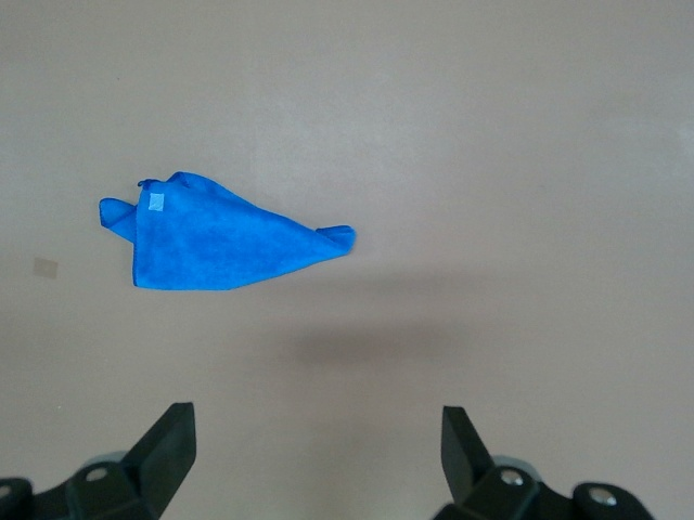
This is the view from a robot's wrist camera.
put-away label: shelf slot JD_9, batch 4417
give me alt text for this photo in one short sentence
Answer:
a bright blue cloth lies on a plain pale surface, with two dark gripper fingers at the bottom edge.
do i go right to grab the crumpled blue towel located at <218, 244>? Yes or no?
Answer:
no
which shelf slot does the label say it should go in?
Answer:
slot JD_9
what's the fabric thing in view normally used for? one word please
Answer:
wiping
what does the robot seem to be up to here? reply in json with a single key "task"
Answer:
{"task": "picking up or folding a cloth"}
